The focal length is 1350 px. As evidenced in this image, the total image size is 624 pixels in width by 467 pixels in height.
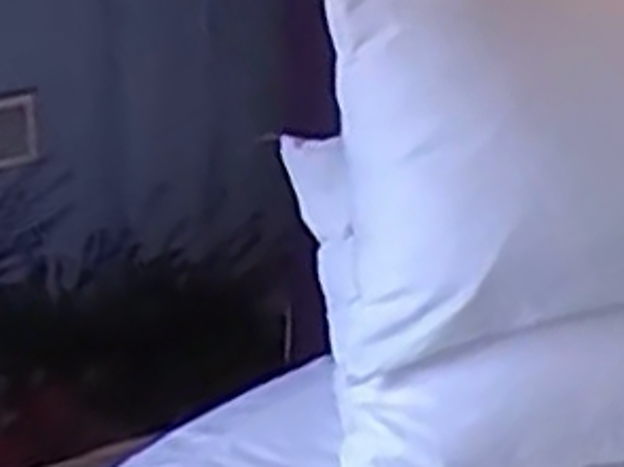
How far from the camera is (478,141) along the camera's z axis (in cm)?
116.9

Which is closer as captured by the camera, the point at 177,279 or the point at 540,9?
the point at 540,9

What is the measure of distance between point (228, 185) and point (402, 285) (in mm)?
565

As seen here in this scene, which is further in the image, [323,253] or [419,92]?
[323,253]

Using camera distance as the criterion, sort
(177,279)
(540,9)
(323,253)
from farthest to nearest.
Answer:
(177,279), (323,253), (540,9)

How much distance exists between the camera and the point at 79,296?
165.3cm

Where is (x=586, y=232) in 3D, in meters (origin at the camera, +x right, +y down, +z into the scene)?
(0.244, -0.001, 1.187)

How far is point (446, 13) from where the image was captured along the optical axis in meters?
1.17

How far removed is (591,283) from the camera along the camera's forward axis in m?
1.20

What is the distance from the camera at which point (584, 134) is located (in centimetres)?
116.9

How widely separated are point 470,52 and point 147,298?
687 millimetres

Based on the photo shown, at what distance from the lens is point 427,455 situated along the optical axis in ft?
3.96

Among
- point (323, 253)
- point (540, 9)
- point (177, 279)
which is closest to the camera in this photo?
point (540, 9)

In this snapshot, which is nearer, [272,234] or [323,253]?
[323,253]

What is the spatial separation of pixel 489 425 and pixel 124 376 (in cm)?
66.1

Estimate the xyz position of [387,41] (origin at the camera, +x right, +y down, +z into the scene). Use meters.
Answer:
(0.066, -0.169, 1.179)

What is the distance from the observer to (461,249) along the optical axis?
1.19m

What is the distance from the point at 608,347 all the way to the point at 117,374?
729 millimetres

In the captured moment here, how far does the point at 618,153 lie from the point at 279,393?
0.42 metres

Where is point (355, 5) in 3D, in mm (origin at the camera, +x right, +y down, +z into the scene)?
(39, -202, 1187)

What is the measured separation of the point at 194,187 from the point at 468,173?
1.915ft

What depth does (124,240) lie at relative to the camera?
5.405 feet

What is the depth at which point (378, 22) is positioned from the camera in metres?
1.18
